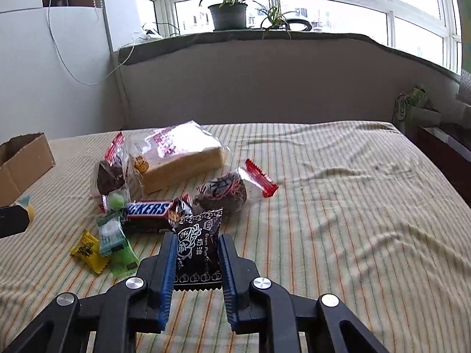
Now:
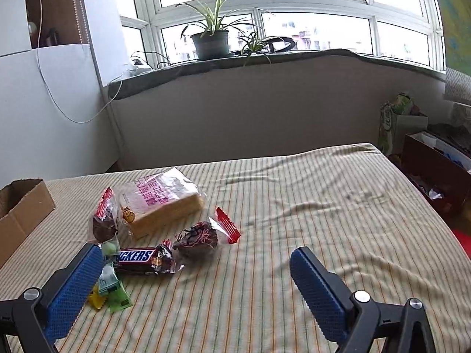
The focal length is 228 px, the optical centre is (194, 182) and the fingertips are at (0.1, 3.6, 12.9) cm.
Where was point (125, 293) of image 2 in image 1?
[133, 254]
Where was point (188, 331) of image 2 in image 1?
[215, 302]
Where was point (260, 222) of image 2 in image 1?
[290, 182]
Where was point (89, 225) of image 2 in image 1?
[92, 179]
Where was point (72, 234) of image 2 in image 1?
[71, 190]
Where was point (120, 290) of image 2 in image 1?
[127, 250]
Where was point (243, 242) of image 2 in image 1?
[274, 201]
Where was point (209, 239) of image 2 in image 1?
[240, 192]
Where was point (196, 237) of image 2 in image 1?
[225, 188]
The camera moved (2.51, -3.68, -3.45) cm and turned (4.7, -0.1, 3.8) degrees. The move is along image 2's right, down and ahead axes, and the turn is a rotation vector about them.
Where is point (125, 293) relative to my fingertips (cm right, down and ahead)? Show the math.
Match in image 1: (133, 254)
Lens distortion: too large to triangulate
Depth by eye ~ 20.1 cm
Right of the camera ~ -6.9 cm
Down from the camera ~ 11.1 cm
From the fingertips = (right, down, depth) - fingertips = (-6.9, 11.1, 20.1) - (0.1, 3.6, 12.9) = (-7.0, 7.5, 7.2) cm
Would the fingertips close on that exact spot? no
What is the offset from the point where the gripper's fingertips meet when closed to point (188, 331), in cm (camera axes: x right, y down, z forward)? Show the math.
Match in image 1: (215, 302)
Lens distortion: too large to triangulate
Depth by eye ~ 16.2 cm
Right of the camera ~ -0.5 cm
Down from the camera ~ 12.6 cm
From the fingertips = (right, down, depth) - fingertips = (-0.5, 12.6, 16.2) - (0.1, 3.6, 12.9) = (-0.6, 9.0, 3.3) cm
Would the fingertips close on that exact spot? no
